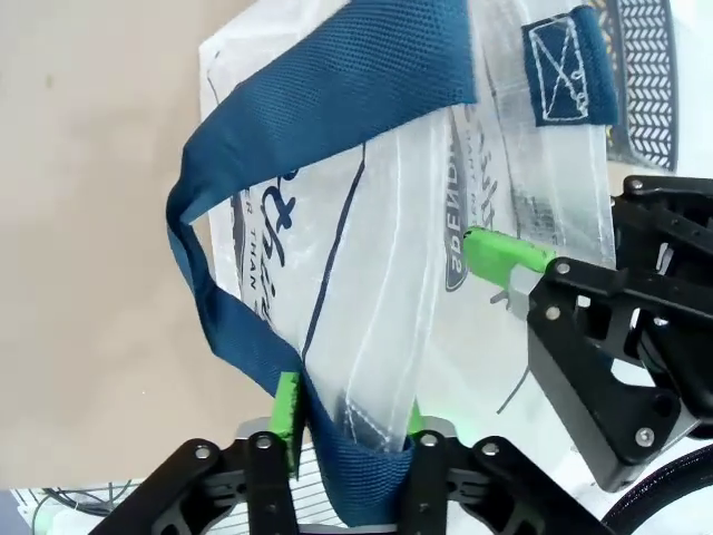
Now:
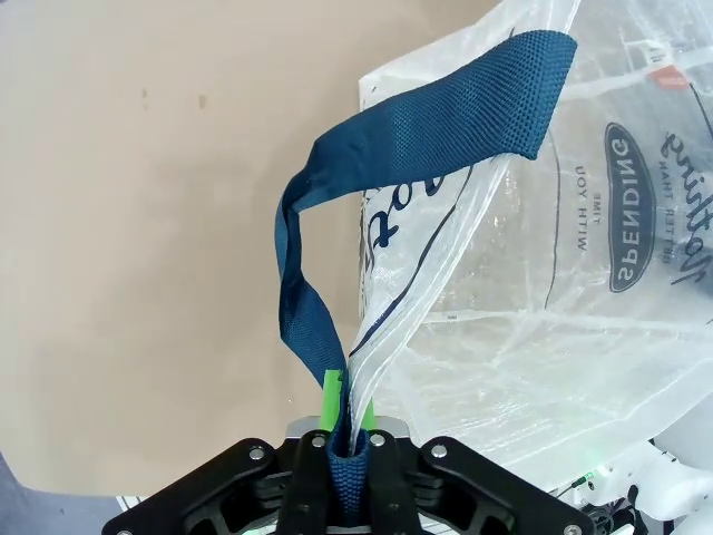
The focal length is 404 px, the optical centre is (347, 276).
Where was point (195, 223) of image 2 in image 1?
[31, 209]
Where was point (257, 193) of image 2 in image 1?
[92, 176]
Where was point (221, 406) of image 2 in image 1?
[65, 399]
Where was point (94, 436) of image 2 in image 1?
out of view
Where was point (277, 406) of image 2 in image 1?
[120, 400]
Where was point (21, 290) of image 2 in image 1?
out of view
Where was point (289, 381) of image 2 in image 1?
[129, 375]
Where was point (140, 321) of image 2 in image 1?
out of view
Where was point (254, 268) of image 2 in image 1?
[88, 256]
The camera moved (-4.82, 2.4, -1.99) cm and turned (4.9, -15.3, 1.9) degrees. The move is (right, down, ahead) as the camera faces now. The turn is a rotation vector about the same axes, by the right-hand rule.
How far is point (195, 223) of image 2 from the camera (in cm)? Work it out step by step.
Match in image 1: (31, 209)
Lens distortion: too large to triangulate
Depth ≈ 33.6 cm
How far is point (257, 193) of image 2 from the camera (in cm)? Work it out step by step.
Match in image 1: (92, 176)
Lens distortion: too large to triangulate
Depth ≈ 34.5 cm
